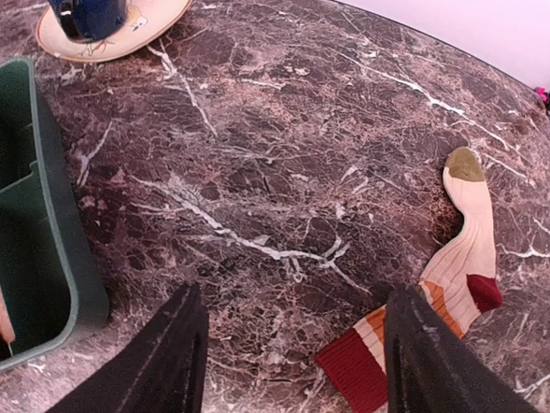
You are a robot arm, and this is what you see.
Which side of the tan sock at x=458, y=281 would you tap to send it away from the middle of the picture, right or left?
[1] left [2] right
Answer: [1] left
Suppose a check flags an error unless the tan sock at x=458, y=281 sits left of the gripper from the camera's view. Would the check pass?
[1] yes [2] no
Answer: [2] no
